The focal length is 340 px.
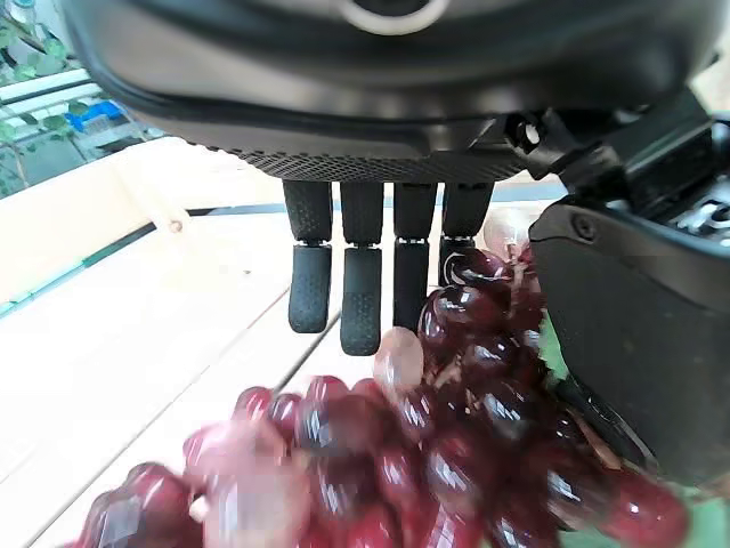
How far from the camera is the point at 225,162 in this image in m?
0.31

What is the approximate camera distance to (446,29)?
0.04 m

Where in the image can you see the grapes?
[456, 433]

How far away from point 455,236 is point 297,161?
77 millimetres

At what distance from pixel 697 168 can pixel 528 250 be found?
0.06 meters

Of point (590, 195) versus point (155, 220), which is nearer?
point (590, 195)

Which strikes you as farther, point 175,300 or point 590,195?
point 175,300

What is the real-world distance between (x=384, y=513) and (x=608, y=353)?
0.07m

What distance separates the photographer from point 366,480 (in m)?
0.10

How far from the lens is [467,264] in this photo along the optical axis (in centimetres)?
12.9

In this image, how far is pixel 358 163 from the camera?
0.278ft

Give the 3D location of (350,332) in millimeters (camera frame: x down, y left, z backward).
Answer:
(18, 13, -131)

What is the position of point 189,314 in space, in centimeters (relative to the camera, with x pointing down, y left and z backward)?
(2.6, 17.8, -31.9)

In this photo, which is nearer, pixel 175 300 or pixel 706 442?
pixel 706 442

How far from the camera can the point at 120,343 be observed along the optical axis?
30.4 cm

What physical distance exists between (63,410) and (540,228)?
0.33 meters

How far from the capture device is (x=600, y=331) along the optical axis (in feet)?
0.23

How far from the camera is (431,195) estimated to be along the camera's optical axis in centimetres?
12.3
